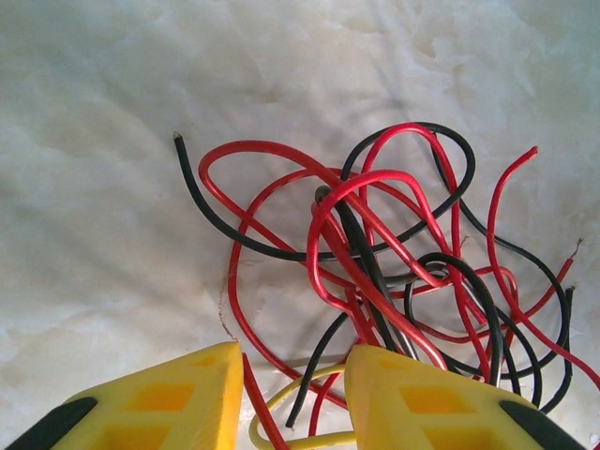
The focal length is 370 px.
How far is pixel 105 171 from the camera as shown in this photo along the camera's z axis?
0.13 meters

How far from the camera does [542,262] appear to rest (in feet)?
0.66

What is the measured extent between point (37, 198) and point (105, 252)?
0.03 meters

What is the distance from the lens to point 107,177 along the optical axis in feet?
0.43

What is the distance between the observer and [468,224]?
0.19 metres

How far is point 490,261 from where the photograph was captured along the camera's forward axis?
0.19 metres

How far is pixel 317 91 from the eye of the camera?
0.16 meters

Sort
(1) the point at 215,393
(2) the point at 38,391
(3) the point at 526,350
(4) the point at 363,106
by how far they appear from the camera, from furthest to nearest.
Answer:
(3) the point at 526,350
(4) the point at 363,106
(2) the point at 38,391
(1) the point at 215,393

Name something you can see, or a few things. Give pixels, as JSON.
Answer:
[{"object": "cables", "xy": [361, 252]}]

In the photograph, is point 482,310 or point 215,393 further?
point 482,310

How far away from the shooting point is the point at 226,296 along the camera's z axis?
0.479 feet

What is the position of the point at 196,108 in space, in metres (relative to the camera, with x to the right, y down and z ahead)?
(-0.037, -0.046, 0.140)

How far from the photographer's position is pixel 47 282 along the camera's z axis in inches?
4.89

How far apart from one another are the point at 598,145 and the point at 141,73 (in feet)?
0.85

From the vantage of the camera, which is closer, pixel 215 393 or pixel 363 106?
pixel 215 393

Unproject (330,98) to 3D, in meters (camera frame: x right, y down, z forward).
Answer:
(0.016, -0.056, 0.159)

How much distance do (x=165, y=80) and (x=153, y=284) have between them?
0.249 feet

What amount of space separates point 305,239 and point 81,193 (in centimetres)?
8.6
